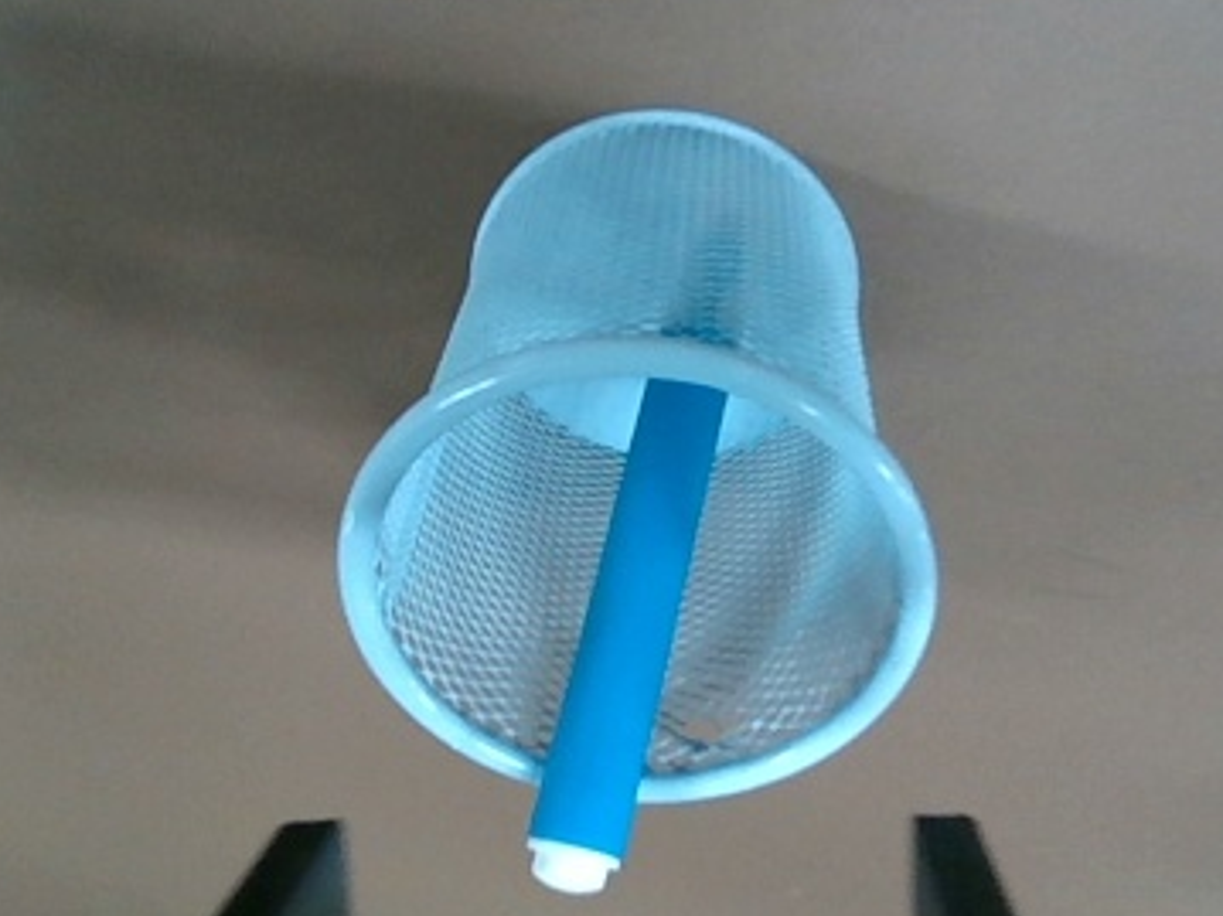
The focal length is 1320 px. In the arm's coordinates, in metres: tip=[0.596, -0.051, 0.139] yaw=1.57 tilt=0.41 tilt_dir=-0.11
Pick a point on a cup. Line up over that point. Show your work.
Cup: at (723, 301)
Going straight down, the gripper lands at: (659, 602)
Error right in the picture ≈ 0.010 m
Error up in the picture ≈ 0.045 m
Picture right, in the arm's axes = (cos(yaw), sin(yaw)) = (cos(1.57), sin(1.57)) = (0.001, 1.000)
Picture up, in the arm's axes = (-sin(yaw), cos(yaw)) = (-1.000, 0.001)
Move = error right × picture right + error up × picture up = 0.010 × (0.001, 1.000) + 0.045 × (-1.000, 0.001) = (-0.045, 0.010) m
Goal = tip + move = (0.596, -0.051) + (-0.045, 0.010) = (0.551, -0.041) m
Length of the move = √((-0.045)² + 0.010²) = 0.046 m
Already lined up (within 0.02 m)? 0.046 ≥ 0.02, so no
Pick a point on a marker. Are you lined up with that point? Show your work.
Marker: at (631, 631)
Going straight down, the gripper lands at: (659, 602)
Error right in the picture ≈ -0.004 m
Error up in the picture ≈ -0.003 m
Picture right, in the arm's axes = (cos(yaw), sin(yaw)) = (cos(1.57), sin(1.57)) = (0.001, 1.000)
Picture up, in the arm's axes = (-sin(yaw), cos(yaw)) = (-1.000, 0.001)
Move = error right × picture right + error up × picture up = -0.004 × (0.001, 1.000) + (-0.003) × (-1.000, 0.001) = (0.003, -0.004) m
Goal = tip + move = (0.596, -0.051) + (0.003, -0.004) = (0.599, -0.055) m
Length of the move = √(0.003² + (-0.004)²) = 0.005 m
Lined up (within 0.02 m)? 0.005 < 0.02, so yes
